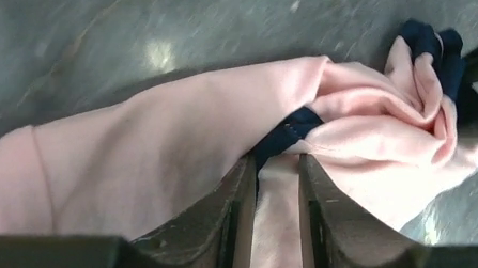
The pink fabric at x=118, y=169 is at a depth of 5 inches.
The left/right displacement of the pink fabric at x=118, y=169 relative to the tool tip is 2 inches left.
